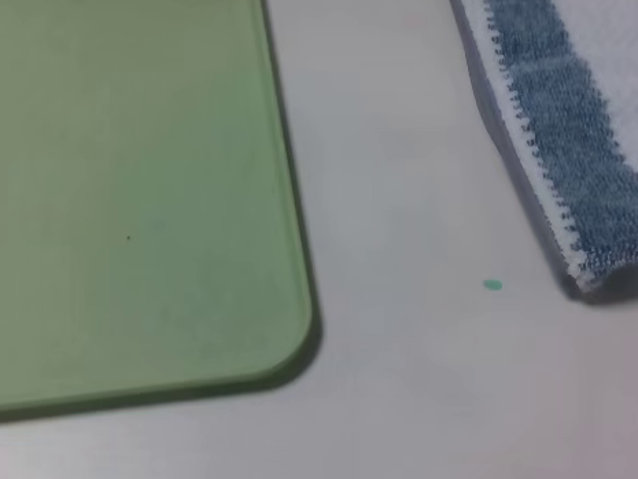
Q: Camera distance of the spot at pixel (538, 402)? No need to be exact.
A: 37 cm.
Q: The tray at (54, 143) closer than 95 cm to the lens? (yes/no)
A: Yes.
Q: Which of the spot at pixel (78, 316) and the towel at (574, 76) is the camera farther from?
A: The towel at (574, 76).
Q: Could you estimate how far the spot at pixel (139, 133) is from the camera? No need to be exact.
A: 44 cm.
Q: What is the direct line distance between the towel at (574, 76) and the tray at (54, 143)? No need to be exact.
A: 28 cm.
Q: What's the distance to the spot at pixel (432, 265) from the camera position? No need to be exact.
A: 41 cm.
